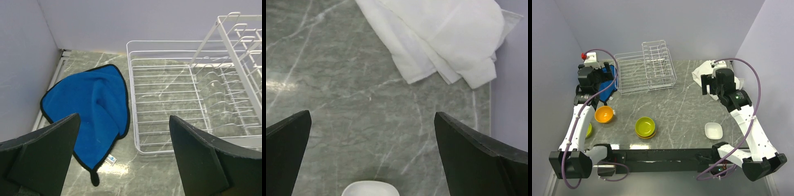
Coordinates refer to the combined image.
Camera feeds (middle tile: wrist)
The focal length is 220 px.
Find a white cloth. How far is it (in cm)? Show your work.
Pixel: (430, 18)
Opposite edges: (368, 22), (518, 22)
Size in the image = 518 − 368 = 150 px
True size ≈ 31.3 cm
Distance from the camera = focal length × true size ÷ size in the image = 220 × 31.3 ÷ 150 = 45.9 cm
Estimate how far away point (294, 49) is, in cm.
41.0
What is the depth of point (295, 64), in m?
0.407
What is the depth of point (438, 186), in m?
0.430
